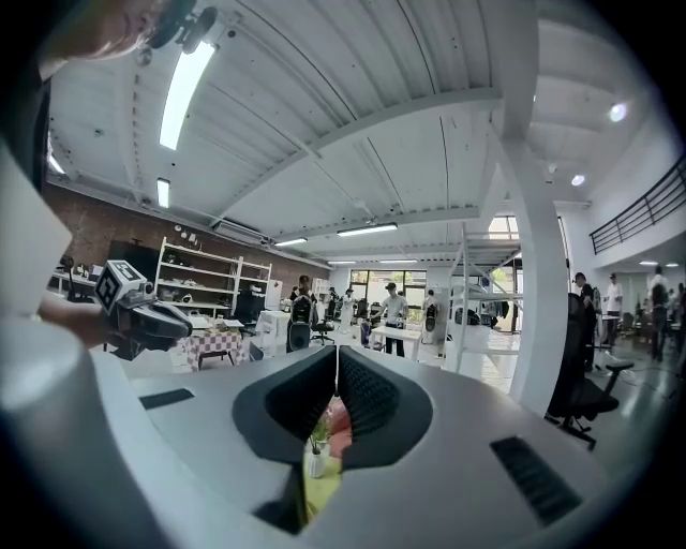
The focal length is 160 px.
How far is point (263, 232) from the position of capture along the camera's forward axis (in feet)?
15.564

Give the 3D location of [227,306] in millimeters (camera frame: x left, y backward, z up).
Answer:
(3038, -3876, -1046)

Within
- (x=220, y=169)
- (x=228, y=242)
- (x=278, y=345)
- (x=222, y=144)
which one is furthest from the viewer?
(x=228, y=242)

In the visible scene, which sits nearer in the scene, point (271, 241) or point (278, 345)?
point (278, 345)

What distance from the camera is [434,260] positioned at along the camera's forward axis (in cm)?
501.5

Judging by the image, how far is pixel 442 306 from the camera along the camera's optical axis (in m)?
4.911

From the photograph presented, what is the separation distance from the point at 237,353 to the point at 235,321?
46.3 centimetres

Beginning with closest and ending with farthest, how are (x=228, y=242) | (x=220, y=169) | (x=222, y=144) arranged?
(x=222, y=144) < (x=220, y=169) < (x=228, y=242)

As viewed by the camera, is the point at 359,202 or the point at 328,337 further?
the point at 328,337

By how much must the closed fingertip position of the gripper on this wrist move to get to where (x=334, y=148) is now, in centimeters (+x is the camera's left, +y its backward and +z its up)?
(2.9, -128.3, 123.7)

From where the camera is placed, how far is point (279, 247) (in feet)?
16.937

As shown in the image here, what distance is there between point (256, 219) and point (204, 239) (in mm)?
1739

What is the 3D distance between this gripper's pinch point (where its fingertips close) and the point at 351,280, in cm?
554.0

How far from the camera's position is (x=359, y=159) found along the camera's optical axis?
173.7 centimetres

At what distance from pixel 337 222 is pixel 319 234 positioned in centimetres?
59.3

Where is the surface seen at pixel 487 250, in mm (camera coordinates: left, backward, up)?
(-1442, -1242, 172)

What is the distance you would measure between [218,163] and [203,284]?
10.852ft

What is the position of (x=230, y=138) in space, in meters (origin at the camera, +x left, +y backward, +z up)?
(1.280, -1.401, 1.539)

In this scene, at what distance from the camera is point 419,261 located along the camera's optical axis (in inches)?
197.73

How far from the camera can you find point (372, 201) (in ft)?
8.574

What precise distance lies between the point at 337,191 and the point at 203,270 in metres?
3.807

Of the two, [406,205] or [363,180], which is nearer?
[363,180]

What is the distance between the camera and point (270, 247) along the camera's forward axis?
5.086m

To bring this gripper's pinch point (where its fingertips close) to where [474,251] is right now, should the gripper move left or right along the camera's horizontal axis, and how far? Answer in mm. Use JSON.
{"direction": "right", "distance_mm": 1350}

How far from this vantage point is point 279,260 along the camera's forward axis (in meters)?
5.587

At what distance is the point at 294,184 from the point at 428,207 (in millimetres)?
2294

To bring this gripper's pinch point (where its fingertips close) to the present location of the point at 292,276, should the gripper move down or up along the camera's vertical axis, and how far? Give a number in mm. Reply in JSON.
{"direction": "down", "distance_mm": 236}
